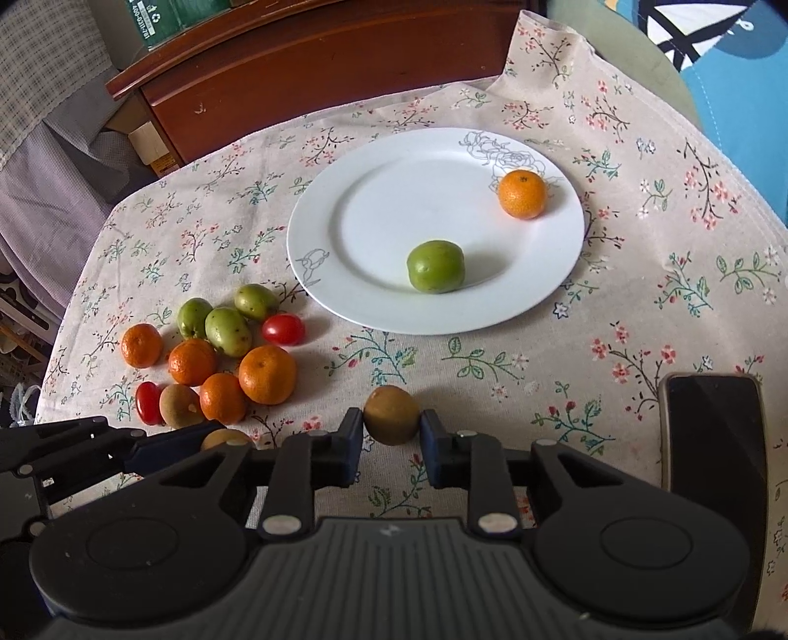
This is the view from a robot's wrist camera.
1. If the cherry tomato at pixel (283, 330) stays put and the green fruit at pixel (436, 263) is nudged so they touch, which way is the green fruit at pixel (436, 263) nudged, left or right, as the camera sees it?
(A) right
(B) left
(B) left
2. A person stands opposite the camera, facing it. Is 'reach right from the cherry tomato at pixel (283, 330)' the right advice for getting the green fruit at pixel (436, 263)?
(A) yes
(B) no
(B) no
